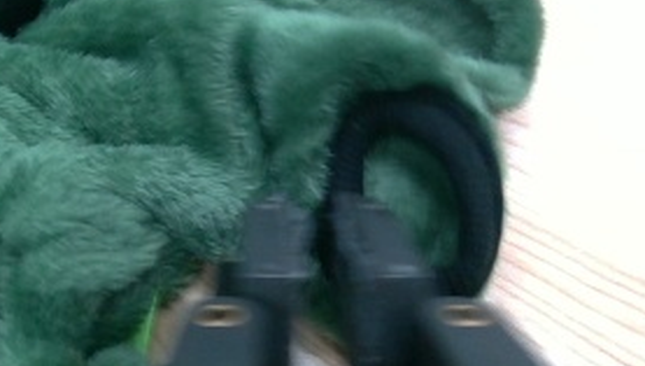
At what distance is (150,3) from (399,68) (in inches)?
2.45

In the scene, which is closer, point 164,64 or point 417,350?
point 417,350

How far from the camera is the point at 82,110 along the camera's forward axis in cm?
11.0

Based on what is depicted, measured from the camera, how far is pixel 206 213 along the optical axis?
0.322ft

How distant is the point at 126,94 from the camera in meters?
0.111

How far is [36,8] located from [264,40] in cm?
7.2

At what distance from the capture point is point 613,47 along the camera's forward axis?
161 millimetres

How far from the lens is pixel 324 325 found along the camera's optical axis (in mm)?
97

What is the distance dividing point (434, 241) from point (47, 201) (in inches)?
2.99

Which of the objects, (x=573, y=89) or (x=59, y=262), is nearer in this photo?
(x=59, y=262)

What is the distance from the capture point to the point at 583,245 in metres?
0.127

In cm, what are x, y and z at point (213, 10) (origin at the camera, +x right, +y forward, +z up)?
(-2.5, 11.4, 3.9)

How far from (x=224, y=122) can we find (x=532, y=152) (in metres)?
0.084

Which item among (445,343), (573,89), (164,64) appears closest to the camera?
(445,343)

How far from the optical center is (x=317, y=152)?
0.340 feet

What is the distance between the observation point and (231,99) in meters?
0.106

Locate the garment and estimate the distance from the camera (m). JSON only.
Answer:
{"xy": [33, 185], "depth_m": 0.094}

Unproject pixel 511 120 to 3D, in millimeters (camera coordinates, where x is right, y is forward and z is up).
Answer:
(52, 146, 17)
